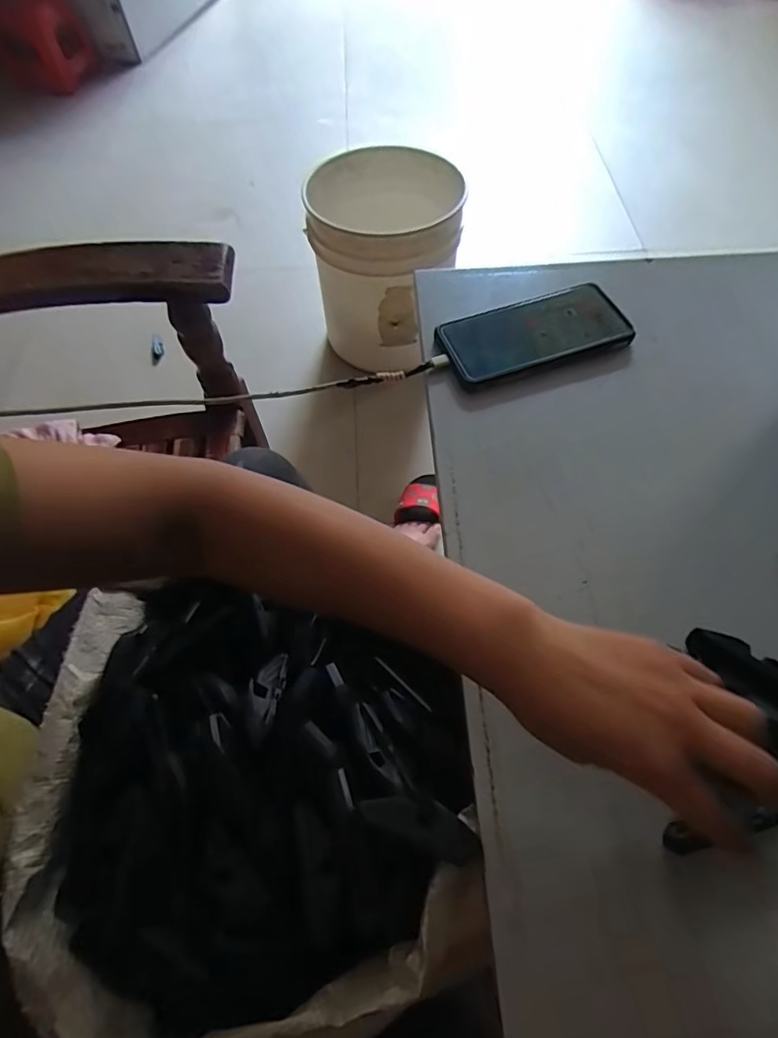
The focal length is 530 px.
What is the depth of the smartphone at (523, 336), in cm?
48.3
